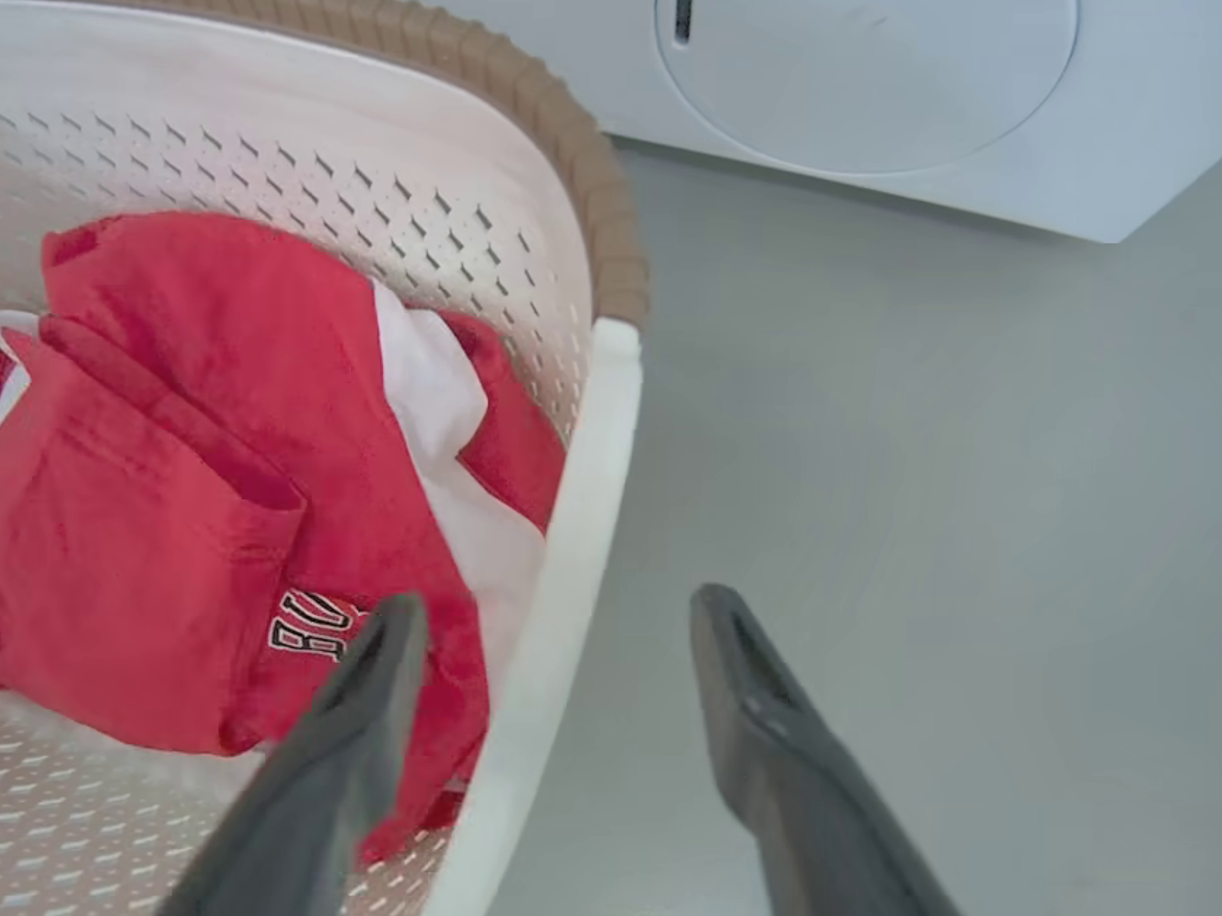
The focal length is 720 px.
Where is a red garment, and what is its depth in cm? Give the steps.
Position in the image: (178, 526)
Endpoints: (142, 744), (334, 260)
Apparent size = √((334 − 142)² + (744 − 260)²) = 521 px
Actual size ≈ 15.1 cm
Depth = focal length × actual size ÷ apparent size = 720 × 15.1 ÷ 521 = 20.9 cm
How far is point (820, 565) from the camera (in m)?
0.253
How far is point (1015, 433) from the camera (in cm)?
25.1
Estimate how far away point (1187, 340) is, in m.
0.248
